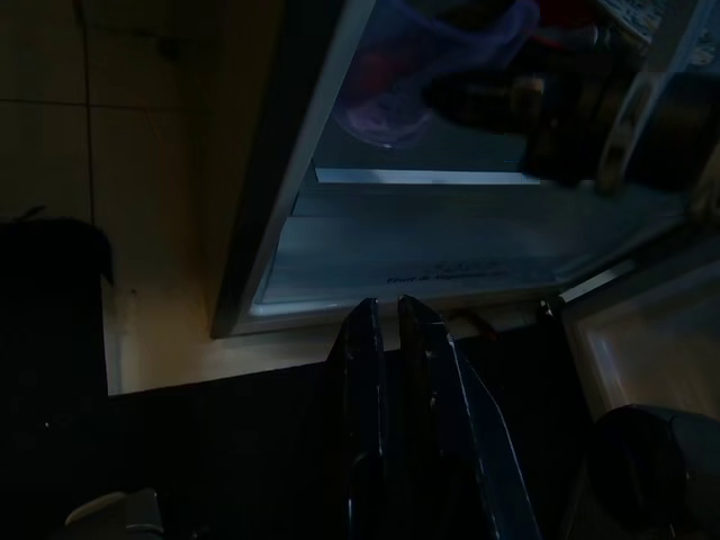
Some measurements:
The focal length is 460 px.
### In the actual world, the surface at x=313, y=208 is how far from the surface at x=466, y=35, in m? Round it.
0.15m

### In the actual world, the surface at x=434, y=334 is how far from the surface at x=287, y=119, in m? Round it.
0.18m

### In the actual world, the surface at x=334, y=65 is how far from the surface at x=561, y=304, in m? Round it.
0.56m

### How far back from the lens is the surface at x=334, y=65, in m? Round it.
0.21m

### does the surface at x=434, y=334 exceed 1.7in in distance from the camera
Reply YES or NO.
YES

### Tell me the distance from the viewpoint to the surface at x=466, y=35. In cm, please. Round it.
25cm

